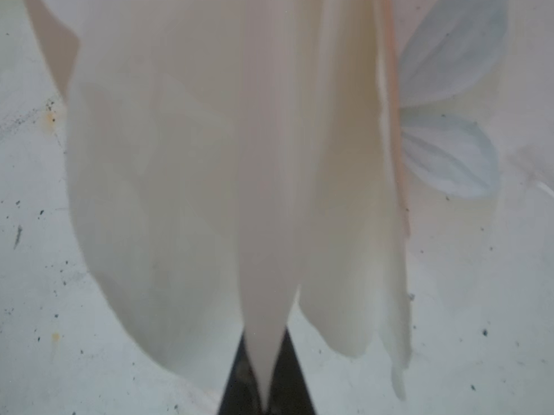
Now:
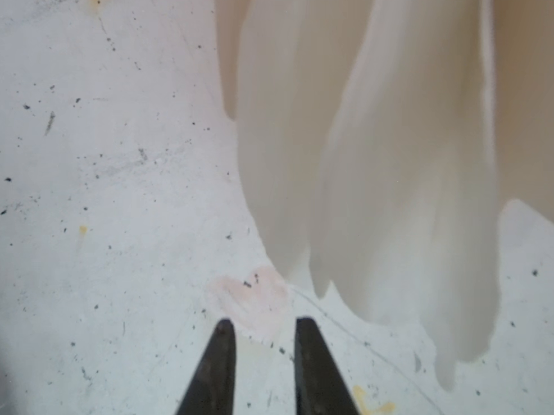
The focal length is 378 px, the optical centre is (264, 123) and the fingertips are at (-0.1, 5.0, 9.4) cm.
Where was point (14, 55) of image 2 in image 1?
out of view
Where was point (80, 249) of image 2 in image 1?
[54, 357]
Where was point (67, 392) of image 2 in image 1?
out of view
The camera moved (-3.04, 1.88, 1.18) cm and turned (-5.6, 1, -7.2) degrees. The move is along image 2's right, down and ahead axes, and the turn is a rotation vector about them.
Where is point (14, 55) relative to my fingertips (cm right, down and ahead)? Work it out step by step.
Same point in image 1: out of view, so can't triangulate
Estimated depth: about 18.4 cm
Right of the camera: about -12.2 cm
Down from the camera: about -3.1 cm
Offset = (right, down, depth) - fingertips = (-12.2, -3.1, 18.4) - (-0.1, 5.0, 9.4) = (-12.1, -8.1, 9.0) cm
Is that point where the fingertips would close? no
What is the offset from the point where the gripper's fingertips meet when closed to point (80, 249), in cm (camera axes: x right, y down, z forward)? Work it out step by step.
Same point in image 1: (54, 357)
Lens distortion: small
Without the rotation = (54, 357) rotated by (5.6, -1, 7.2) degrees = (32, 284)
Parallax in x = 32 - 80 = -48 px
Pixels from centre = 32 - 264 = -232 px
Depth = (focal length * move right - pixels from centre * move ahead) / parallax = (378 * (-3.04) - (-232) * 1.18) / (-48) = (-1149.12 - (-273.76)) / (-48) = -875.36 / (-48) = 18.2 cm
Right of the camera: about -8.8 cm
Down from the camera: about 5.6 cm
Offset = (right, down, depth) - fingertips = (-8.8, 5.6, 18.2) - (-0.1, 5.0, 9.4) = (-8.7, 0.6, 8.8) cm
Is that point where the fingertips would close? no
